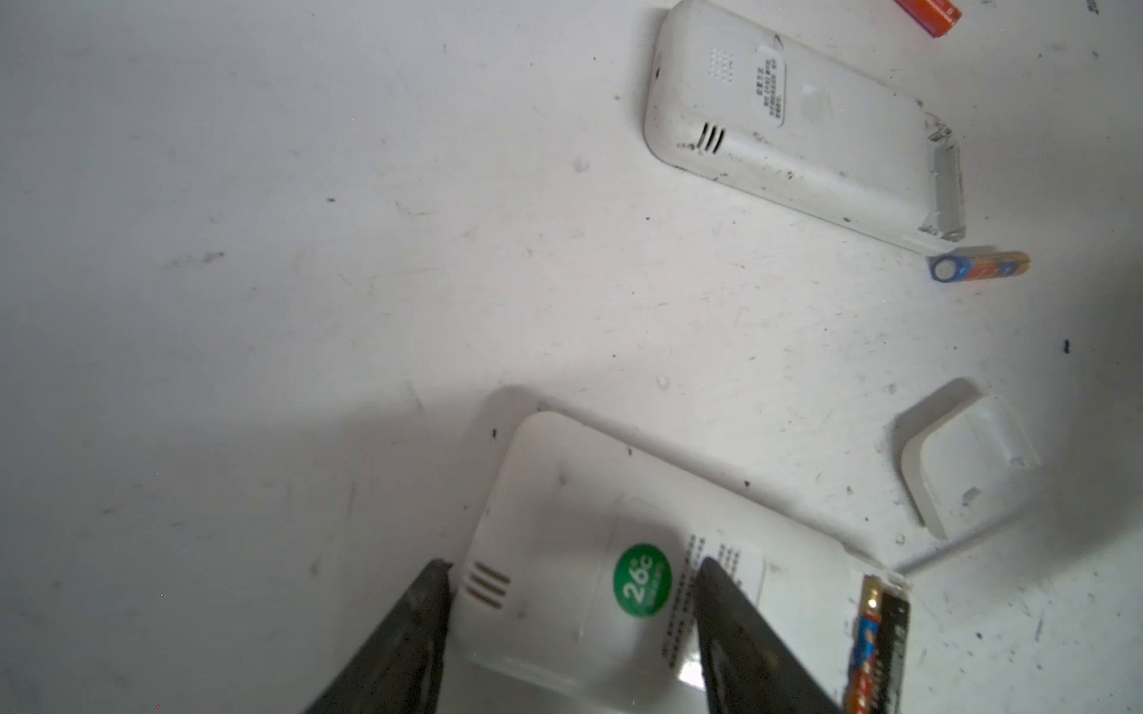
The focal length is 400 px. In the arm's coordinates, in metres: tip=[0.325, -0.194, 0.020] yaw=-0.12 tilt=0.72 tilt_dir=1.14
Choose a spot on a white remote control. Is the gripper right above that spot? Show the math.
White remote control: pixel (557, 494)
Going straight down, the gripper lands at: (565, 580)
Offset right in the picture ~ -0.003 m
Offset up in the picture ~ 0.019 m
Picture right, in the arm's axes = (cos(yaw), sin(yaw)) = (cos(-0.12), sin(-0.12)) = (0.993, -0.120)
Picture up, in the arm's axes = (-sin(yaw), cos(yaw)) = (0.120, 0.993)
Move = offset right * picture right + offset up * picture up = -0.003 * (0.993, -0.120) + 0.019 * (0.120, 0.993) = (-0.001, 0.019) m
Target = tip + move = (0.325, -0.194) + (-0.001, 0.019) = (0.324, -0.175) m
Length of the move = sqrt((-0.001)**2 + 0.019**2) = 0.019 m
Lined up (within 0.02 m)? 0.019 < 0.02, so yes
